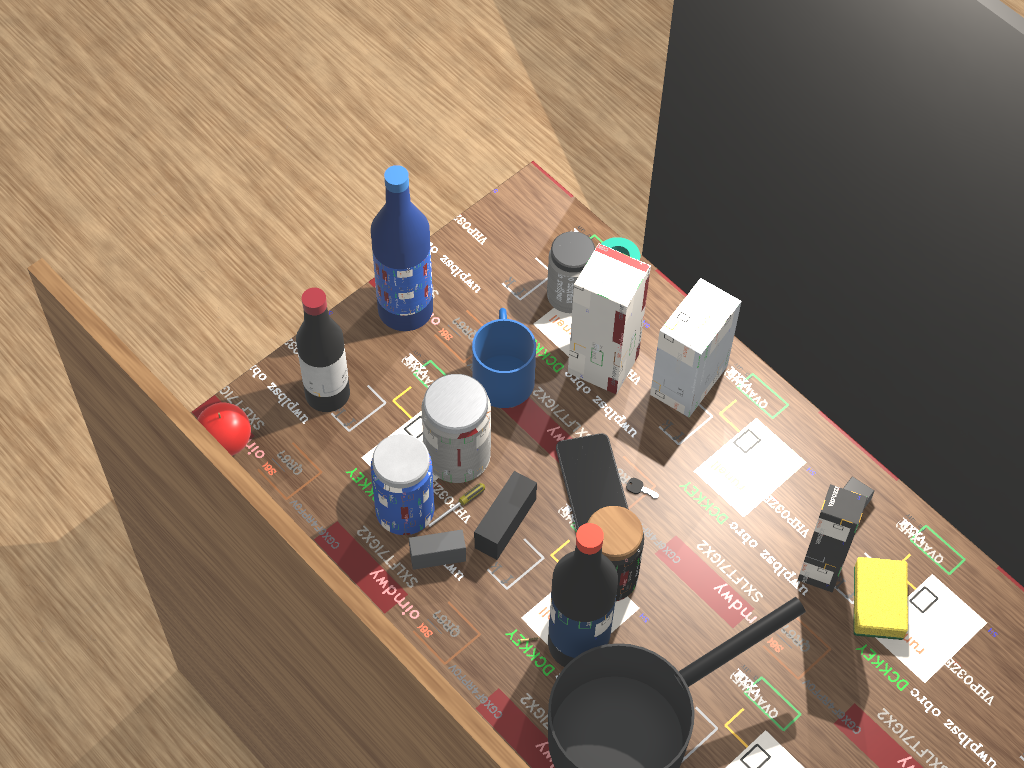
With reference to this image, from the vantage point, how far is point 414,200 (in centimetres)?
351.3

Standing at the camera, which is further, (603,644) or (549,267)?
(549,267)

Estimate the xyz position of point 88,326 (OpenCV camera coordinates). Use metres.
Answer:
(-0.452, -0.061, 1.999)

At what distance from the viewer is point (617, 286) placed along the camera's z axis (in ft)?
7.64

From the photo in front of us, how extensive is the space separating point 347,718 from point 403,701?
0.30m

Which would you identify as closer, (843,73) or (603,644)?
(603,644)

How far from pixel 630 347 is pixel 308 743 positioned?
680 millimetres

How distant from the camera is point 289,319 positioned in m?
3.38

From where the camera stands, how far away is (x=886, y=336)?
9.213 ft

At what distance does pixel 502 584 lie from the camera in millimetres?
2357

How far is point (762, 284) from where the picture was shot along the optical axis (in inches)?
118.05

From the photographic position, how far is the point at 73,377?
7.256 feet

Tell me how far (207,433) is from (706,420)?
0.79m

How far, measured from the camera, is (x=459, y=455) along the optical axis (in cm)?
235.9

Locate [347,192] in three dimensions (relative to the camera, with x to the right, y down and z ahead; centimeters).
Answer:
(-30.9, -36.0, 352.1)

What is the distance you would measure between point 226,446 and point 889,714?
89.4 centimetres

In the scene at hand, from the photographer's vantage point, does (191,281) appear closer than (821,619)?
No
